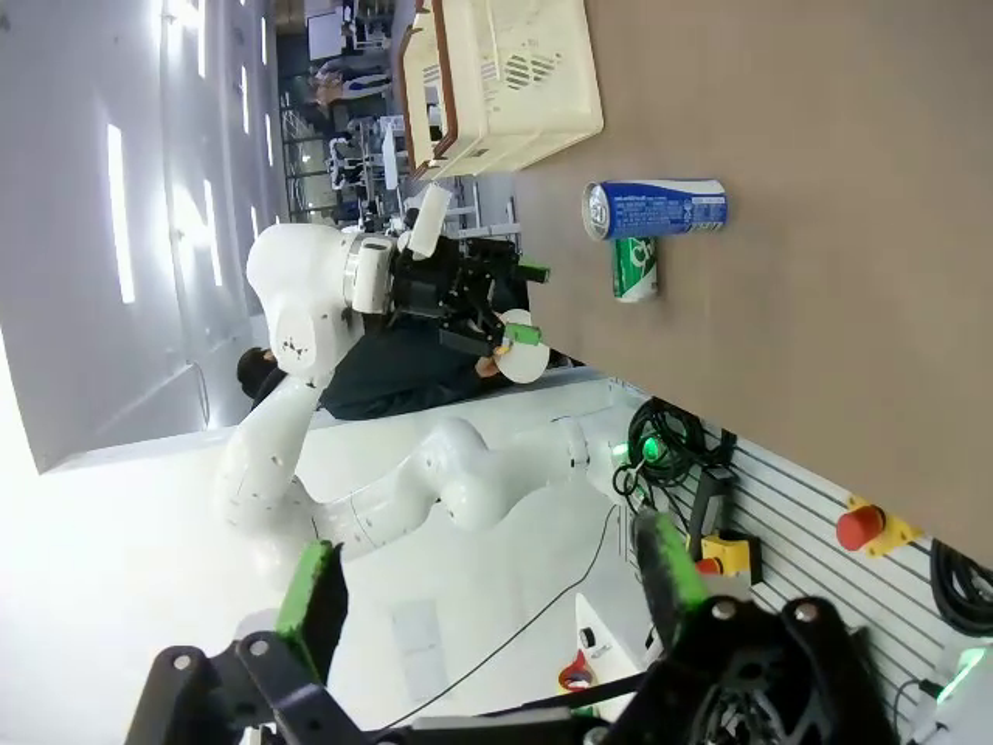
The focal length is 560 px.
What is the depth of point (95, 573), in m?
1.718
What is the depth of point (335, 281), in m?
0.595
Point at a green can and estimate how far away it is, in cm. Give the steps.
Pixel: (636, 263)
Endpoints: (613, 270), (657, 270)
Span in the image = 657 - 613 = 44 px
Actual span ~ 5.0 cm
Depth = focal length * actual span / span in the image = 560 * 5.0 / 44 = 63.6 cm
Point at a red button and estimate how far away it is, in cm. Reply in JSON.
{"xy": [863, 523], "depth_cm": 42.2}
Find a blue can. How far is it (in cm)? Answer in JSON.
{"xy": [674, 205], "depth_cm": 46.3}
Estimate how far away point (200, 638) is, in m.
1.818
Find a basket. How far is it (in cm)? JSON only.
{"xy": [505, 69], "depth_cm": 61.2}
